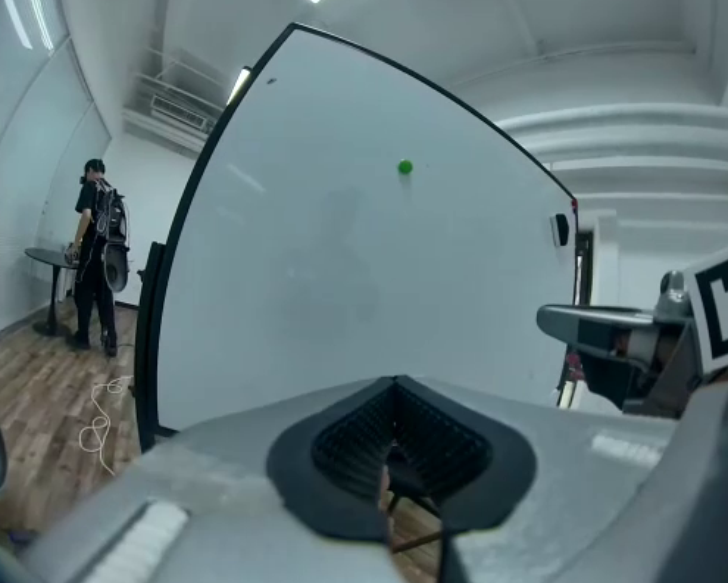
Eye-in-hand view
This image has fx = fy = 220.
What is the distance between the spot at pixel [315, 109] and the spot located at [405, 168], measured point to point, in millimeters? 222 millimetres
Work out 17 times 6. 102
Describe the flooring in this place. The floor has a brown wood-plank look.
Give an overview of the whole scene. A large whiteboard with a dark frame fills the middle of the view, with a small green item and a black-and-white item on it. To the left, a person in dark clothes wearing a backpack stands by a small dark table. Parts of a gripper show in the foreground.
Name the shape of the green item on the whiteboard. Round
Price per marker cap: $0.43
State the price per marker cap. $0.43
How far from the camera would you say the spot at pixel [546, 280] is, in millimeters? 595 millimetres
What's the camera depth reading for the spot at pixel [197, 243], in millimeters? 314 millimetres
